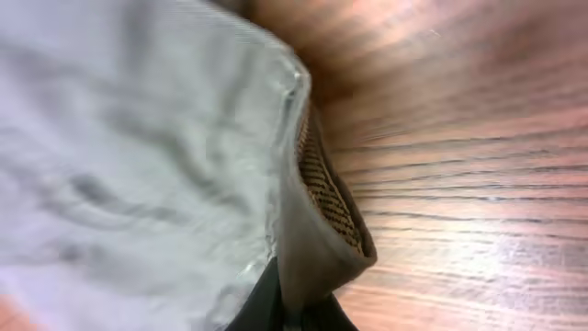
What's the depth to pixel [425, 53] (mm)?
~114 mm
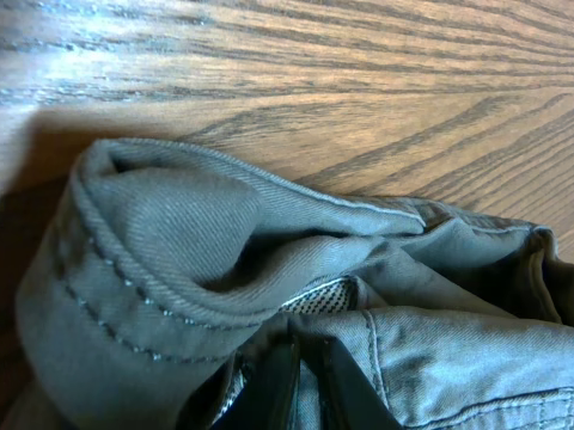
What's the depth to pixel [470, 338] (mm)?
~102 mm
